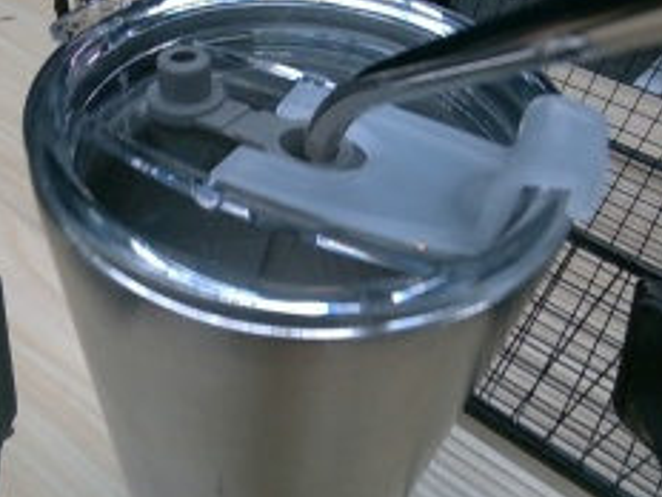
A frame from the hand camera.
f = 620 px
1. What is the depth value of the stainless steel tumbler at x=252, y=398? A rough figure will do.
roughly 10 cm
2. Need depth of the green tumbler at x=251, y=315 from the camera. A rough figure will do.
The camera can't see the green tumbler from here.
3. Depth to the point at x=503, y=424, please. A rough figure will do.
roughly 25 cm
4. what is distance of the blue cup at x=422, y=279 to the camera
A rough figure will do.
I can't answer that: there isn't a blue cup in the photo.
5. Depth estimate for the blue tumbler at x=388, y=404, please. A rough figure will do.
I don't see a blue tumbler.
